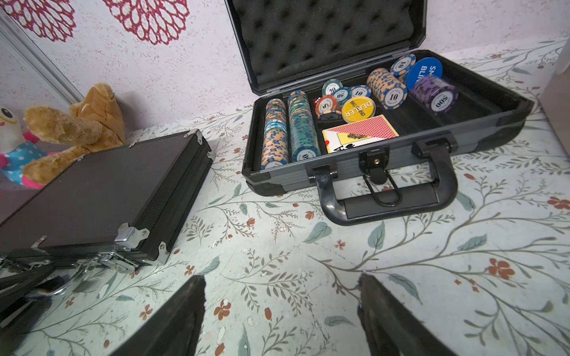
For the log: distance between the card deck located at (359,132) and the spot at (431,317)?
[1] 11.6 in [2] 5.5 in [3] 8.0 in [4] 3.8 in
[3]
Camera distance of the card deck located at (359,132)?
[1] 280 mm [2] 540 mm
[1]
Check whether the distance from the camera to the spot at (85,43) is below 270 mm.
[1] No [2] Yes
[1]
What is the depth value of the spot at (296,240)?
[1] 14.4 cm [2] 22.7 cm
[2]
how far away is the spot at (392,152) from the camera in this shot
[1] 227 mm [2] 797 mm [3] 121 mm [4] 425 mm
[1]
